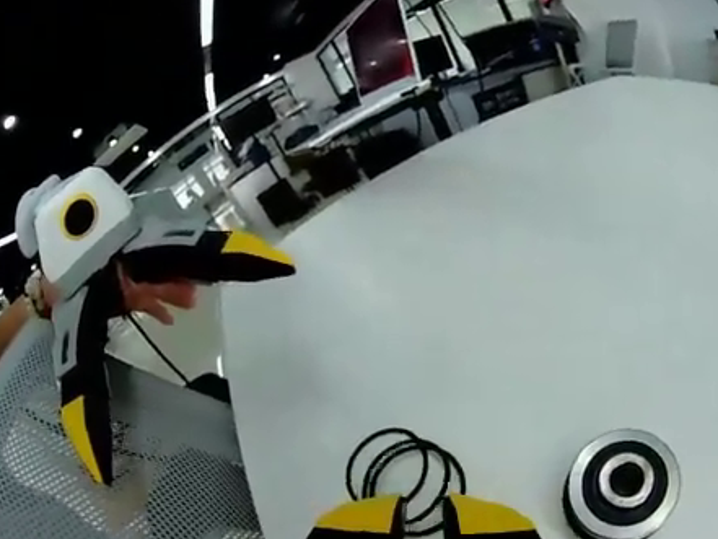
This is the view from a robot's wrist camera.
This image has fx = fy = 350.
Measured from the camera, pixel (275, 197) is 145.3 inches away.
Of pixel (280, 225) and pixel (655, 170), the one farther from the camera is pixel (280, 225).
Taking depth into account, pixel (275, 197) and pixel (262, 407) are 144.9 inches apart.
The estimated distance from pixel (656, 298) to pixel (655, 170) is 7.5 inches.
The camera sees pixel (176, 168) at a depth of 195.0 inches.
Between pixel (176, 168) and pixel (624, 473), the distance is 238.9 inches.
